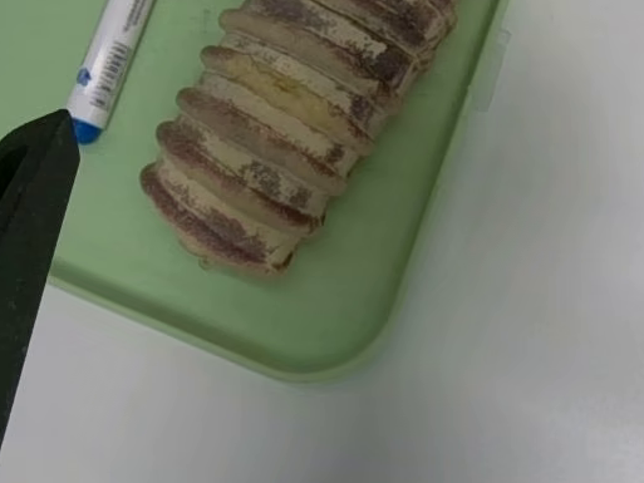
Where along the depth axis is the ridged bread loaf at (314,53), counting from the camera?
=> 0.252 metres or so.
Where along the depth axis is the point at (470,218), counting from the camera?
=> 0.280 metres or so.
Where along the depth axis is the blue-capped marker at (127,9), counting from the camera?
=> 0.304 metres or so.
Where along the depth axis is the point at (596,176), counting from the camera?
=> 0.273 metres or so.
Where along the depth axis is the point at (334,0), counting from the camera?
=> 0.252 metres or so.
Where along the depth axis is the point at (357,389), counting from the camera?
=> 0.282 metres or so.
